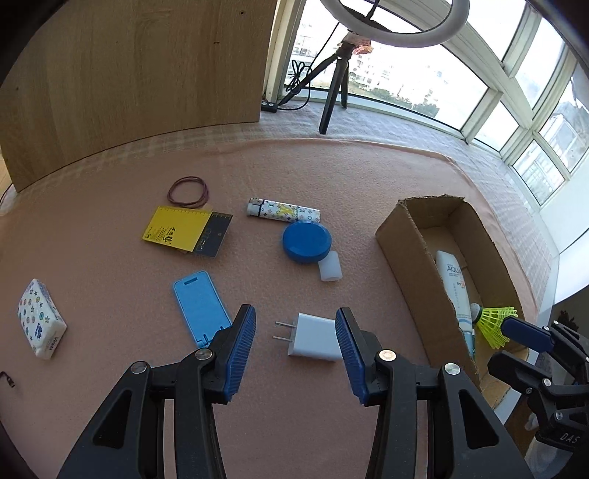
the spot at <180, 257> z distance from camera = 20.2 centimeters.
est. distance the spot at <209, 298> to the spot at <141, 285> = 7.3 centimeters.
closer to camera (the spot at <141, 285> vs the spot at <430, 199>) = The spot at <141, 285>.
the spot at <391, 92> camera distance = 51.5 centimeters.
more distant: the spot at <466, 364> or the spot at <262, 226> = The spot at <262, 226>.
the spot at <209, 298> depth estimate = 18.6 centimeters.
